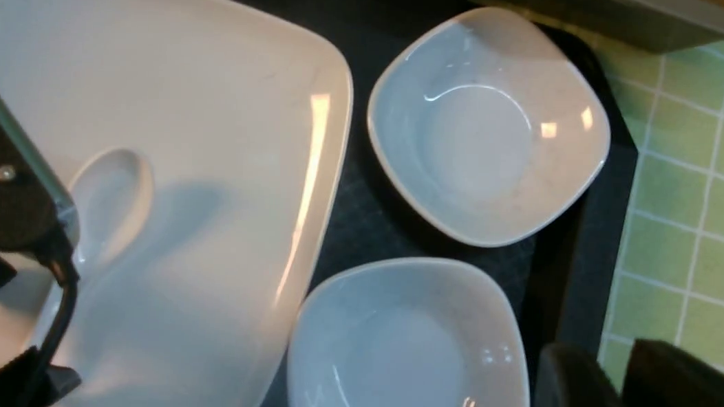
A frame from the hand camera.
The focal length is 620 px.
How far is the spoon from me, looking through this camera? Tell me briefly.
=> Approximately 13.5 in.
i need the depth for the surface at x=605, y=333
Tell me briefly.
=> Close to 14.4 in.
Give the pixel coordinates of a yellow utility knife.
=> I can't tell, because I don't see any yellow utility knife.
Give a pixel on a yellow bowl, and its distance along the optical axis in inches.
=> I can't find the yellow bowl in this picture.
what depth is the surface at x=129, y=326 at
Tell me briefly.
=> Approximately 13.1 in.
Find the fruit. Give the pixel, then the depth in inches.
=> I can't see the fruit here.
